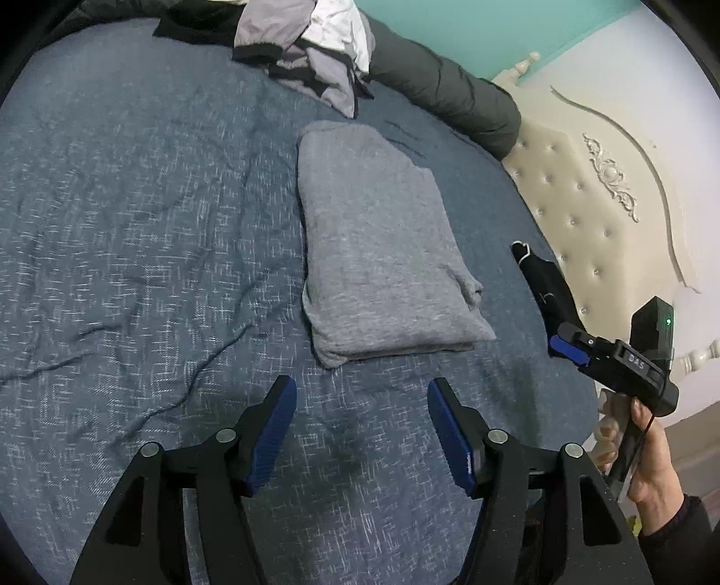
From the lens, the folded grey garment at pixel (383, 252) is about 26.3 cm away.
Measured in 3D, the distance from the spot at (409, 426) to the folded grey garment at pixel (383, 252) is 18.1 cm.
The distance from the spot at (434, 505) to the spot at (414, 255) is 27.9 cm.
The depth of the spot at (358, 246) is 24.7 cm.
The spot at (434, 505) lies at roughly 23.0 cm from the camera.
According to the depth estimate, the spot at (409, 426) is 26.6 cm from the camera.
